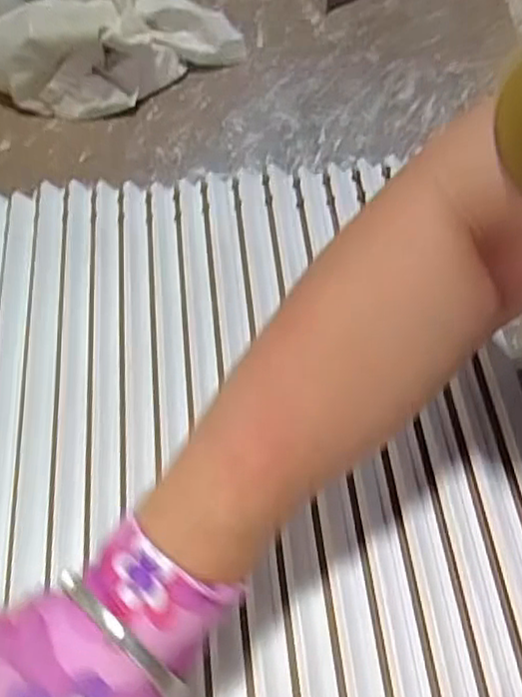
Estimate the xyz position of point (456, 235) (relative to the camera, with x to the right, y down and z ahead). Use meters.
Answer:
(0.071, -0.040, 0.256)

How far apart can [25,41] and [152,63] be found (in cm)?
10.4

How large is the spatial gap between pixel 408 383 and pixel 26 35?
1.496 feet

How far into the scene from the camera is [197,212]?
48.9 cm

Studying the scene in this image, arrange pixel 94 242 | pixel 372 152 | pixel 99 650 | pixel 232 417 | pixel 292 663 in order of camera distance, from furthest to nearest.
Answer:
pixel 372 152, pixel 94 242, pixel 292 663, pixel 232 417, pixel 99 650

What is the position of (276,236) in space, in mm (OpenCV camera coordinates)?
(10, -77, 480)

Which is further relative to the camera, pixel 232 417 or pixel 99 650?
pixel 232 417

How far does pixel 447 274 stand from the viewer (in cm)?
26.0

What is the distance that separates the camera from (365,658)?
1.018 ft

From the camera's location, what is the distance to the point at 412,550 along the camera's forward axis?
0.341 m

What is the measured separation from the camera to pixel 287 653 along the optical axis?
1.011 feet

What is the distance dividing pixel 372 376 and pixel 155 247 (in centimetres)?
27.0

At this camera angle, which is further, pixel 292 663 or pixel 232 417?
pixel 292 663

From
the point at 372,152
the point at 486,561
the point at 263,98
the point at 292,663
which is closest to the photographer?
the point at 292,663

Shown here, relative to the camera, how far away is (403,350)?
10.46 inches

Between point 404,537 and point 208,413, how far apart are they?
0.459 feet

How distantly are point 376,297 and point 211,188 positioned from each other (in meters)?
0.257

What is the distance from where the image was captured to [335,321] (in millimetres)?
262

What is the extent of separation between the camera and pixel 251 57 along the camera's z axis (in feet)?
2.098

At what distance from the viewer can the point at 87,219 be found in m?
0.487

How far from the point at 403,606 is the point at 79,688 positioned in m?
0.171

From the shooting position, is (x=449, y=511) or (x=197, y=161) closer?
(x=449, y=511)

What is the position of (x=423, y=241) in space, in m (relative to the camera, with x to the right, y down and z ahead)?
(0.059, -0.038, 0.254)
